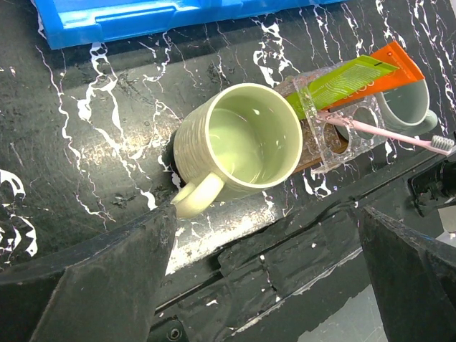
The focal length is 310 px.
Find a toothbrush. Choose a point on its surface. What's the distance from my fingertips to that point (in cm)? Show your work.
Where the fingertips would meet: pixel (266, 212), depth: about 14.9 cm
Toothbrush: pixel (440, 145), depth: about 31.2 cm
Ahead = object depth - fingertip depth = 31.2 - 14.9 = 16.3 cm
Right of the fingertips: about 17.4 cm
Down from the fingertips: about -4.8 cm
Distance = sqrt(ahead^2 + right^2 + down^2) = sqrt(16.3^2 + 17.4^2 + (-4.8)^2) = 24.3 cm
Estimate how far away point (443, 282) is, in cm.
7.7
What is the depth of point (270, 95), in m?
0.27
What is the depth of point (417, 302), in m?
0.09
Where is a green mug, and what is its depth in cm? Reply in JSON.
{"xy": [237, 143], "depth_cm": 33.5}
